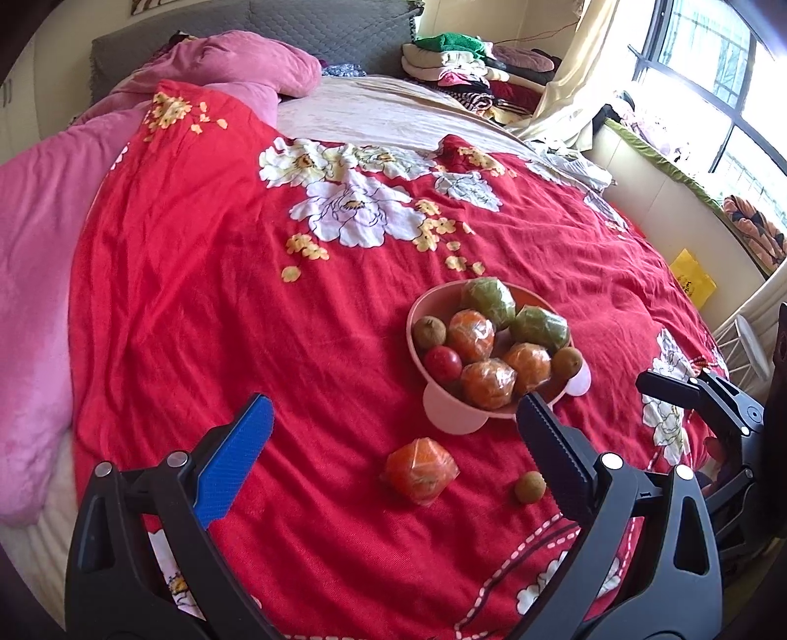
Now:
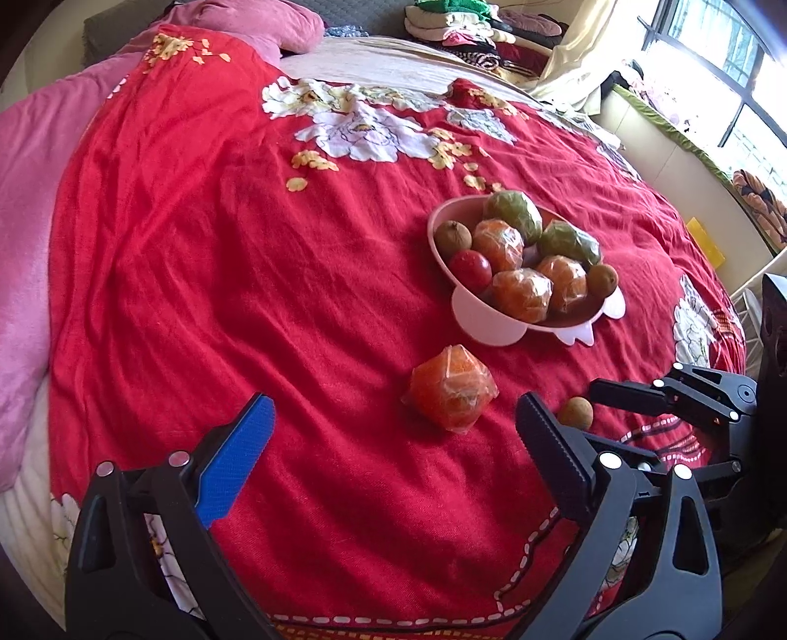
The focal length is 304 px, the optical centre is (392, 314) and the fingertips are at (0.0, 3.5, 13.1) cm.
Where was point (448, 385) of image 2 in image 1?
[414, 473]
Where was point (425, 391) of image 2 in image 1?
[397, 474]
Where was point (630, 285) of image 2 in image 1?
[600, 357]
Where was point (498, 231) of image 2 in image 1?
[470, 325]
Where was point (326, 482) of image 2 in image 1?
[320, 540]
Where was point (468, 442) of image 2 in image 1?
[433, 510]
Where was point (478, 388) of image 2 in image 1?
[438, 475]
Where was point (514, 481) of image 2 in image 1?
[472, 539]
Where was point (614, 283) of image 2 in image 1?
[578, 365]
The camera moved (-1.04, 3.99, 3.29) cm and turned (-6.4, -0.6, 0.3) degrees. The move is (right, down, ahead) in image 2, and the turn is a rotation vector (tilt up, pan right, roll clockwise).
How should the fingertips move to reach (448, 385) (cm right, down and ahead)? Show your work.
Match in image 1: (414, 473)
Lens distortion: too large to triangulate
Depth by eye ≈ 12.8 cm
Right of the camera = (x − centre x) × depth ÷ focal length = (448 − 392) × 12.8 ÷ 304 = 2.4 cm
Down from the camera = (y − centre y) × depth ÷ focal length = (385 − 314) × 12.8 ÷ 304 = 3.0 cm
From the fingertips = (right, down, depth) − fingertips = (2.4, 3.0, 12.8) − (0.0, 3.5, 13.1) = (2.4, -0.5, -0.3) cm
Between the fingers? maybe
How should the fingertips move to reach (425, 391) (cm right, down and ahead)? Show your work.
Match in image 1: (397, 474)
Lens distortion: too large to triangulate
Depth by eye ≈ 13.3 cm
Right of the camera = (x − centre x) × depth ÷ focal length = (425 − 392) × 13.3 ÷ 304 = 1.4 cm
Down from the camera = (y − centre y) × depth ÷ focal length = (391 − 314) × 13.3 ÷ 304 = 3.4 cm
From the fingertips = (right, down, depth) − fingertips = (1.4, 3.4, 13.3) − (0.0, 3.5, 13.1) = (1.4, -0.1, 0.2) cm
Between the fingers? yes
